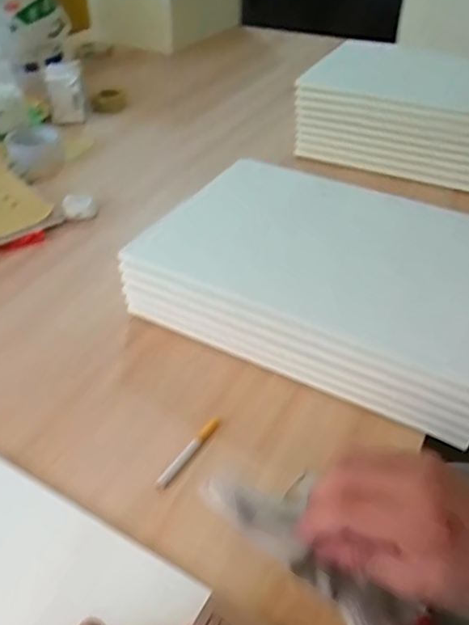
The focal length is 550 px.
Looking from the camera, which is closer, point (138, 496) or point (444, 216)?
point (138, 496)

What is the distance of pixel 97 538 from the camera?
422 millimetres

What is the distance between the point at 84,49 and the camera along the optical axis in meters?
1.401

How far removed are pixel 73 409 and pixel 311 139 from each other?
1.981 ft

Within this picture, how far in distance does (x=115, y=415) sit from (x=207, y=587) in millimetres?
186

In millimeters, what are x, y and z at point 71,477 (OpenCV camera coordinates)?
(-144, 145, 483)

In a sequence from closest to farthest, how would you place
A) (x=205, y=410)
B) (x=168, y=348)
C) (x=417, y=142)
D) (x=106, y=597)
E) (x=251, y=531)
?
1. (x=251, y=531)
2. (x=106, y=597)
3. (x=205, y=410)
4. (x=168, y=348)
5. (x=417, y=142)

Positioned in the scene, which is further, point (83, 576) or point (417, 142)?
point (417, 142)

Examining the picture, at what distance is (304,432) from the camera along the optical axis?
55.4 cm

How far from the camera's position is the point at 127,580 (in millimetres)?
403

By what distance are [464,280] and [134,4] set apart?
117.7cm

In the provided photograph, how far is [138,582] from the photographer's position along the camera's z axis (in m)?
0.402

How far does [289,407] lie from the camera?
0.556 metres

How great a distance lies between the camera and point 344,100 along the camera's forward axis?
2.711ft

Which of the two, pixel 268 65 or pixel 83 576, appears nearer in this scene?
pixel 83 576

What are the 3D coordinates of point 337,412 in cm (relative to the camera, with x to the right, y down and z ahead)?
(10.0, 9.7, 53.6)

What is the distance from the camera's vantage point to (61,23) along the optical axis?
1287 mm

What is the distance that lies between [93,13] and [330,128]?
3.316 feet

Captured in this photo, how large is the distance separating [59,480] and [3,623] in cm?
12.0

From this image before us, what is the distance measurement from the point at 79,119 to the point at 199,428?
76.4 cm

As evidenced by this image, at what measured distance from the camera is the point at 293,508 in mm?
392

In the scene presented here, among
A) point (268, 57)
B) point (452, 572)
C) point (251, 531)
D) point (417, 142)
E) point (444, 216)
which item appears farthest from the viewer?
point (268, 57)

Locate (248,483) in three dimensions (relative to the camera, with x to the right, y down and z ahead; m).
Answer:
(0.012, 0.144, 0.464)
